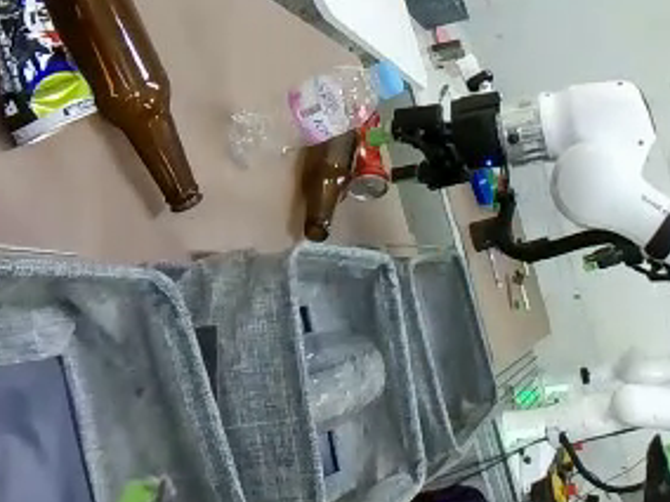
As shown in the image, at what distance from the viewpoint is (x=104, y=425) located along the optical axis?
0.486 meters

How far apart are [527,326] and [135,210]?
2.126m

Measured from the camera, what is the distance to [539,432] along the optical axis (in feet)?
6.910

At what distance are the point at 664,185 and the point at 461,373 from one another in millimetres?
2567

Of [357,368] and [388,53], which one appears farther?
[388,53]

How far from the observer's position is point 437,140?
101.1cm

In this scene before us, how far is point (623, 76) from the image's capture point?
11.198 feet

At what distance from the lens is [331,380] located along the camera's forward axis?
77.8 cm

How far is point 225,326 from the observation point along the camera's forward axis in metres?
0.540

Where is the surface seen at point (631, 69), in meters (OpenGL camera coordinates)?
(1.239, 0.767, -3.400)

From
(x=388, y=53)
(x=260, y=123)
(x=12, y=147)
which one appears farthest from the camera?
(x=388, y=53)

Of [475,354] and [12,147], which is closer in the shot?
[12,147]

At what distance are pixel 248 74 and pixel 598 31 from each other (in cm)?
293.5

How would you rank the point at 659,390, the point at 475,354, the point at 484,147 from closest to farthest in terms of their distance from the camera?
the point at 484,147 < the point at 475,354 < the point at 659,390

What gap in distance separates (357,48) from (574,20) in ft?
7.675

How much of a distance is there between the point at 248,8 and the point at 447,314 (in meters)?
0.494

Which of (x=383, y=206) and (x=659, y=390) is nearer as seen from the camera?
(x=383, y=206)

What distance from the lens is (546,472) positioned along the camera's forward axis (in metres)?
2.147

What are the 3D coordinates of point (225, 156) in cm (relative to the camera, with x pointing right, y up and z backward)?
(-9.9, 8.4, -76.0)

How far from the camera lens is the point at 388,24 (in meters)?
1.608

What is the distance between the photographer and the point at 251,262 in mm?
557

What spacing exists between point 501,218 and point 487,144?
135.7cm

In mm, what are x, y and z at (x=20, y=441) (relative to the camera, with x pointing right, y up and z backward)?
(-167, -100, -424)
